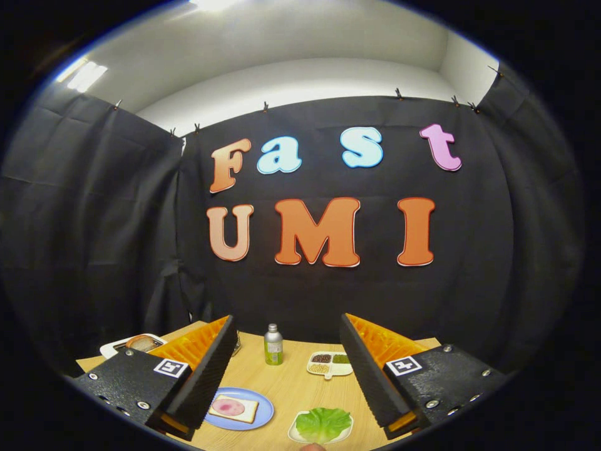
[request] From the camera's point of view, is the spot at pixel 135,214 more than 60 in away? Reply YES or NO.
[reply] NO
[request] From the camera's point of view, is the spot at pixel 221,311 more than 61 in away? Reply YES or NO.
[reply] NO
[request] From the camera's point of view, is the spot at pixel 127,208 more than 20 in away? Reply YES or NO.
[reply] YES
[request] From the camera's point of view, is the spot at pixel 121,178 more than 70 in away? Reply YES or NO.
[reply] NO
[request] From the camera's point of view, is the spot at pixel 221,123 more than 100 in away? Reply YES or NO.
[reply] NO
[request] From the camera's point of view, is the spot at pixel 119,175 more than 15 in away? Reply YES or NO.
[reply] YES
